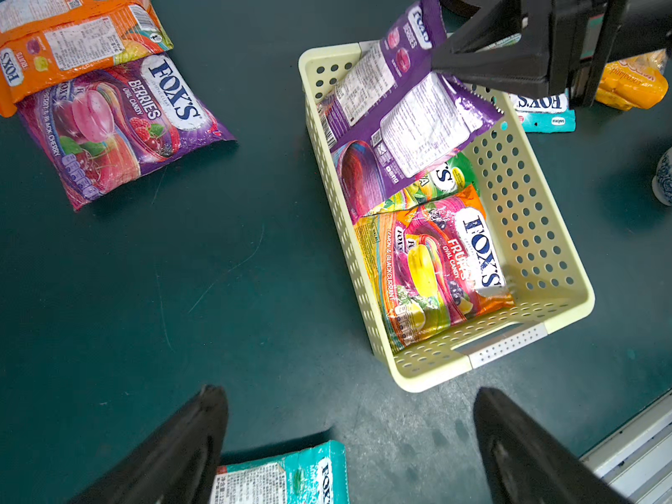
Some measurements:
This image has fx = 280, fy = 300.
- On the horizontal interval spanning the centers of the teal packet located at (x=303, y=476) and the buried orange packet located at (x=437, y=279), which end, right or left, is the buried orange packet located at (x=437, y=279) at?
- Right
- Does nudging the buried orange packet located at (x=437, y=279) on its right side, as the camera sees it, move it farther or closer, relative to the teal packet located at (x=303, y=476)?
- Closer
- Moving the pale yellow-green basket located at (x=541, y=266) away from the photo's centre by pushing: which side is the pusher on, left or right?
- Left
